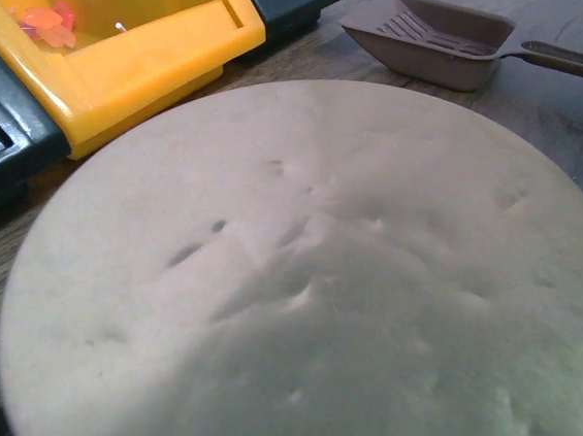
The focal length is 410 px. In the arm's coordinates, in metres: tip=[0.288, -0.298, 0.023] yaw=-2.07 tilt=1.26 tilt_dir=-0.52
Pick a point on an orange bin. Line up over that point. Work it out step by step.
Orange bin: pixel (128, 73)
Where the gripper would land: (315, 355)
Offset right in the image ~ -0.073 m
Offset up in the image ~ 0.103 m
Image right, in the arm's axes = (cos(yaw), sin(yaw)) = (cos(-2.07), sin(-2.07)) = (-0.479, -0.878)
Image up, in the arm's axes = (-sin(yaw), cos(yaw)) = (0.878, -0.479)
Move = offset right * image right + offset up * image up = -0.073 * (-0.479, -0.878) + 0.103 * (0.878, -0.479) = (0.125, 0.015) m
Target = tip + move = (0.288, -0.298) + (0.125, 0.015) = (0.413, -0.283) m
Length of the move = sqrt(0.125**2 + 0.015**2) = 0.126 m
Already lined up (within 0.02 m)? 0.126 >= 0.02, so no
